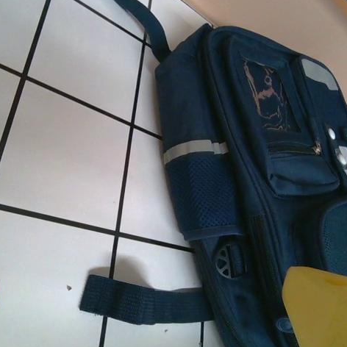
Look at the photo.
1. Which vertical way does the arm shift, in its camera's picture, to aim straight at the strap at pixel <144, 298>?
Down
2. The strap at pixel <144, 298> — how far ahead of the fingertips along the approach axis, in m?
0.085 m
3. lateral offset of the strap at pixel <144, 298> from the gripper fingers, in m?
Right by 0.005 m
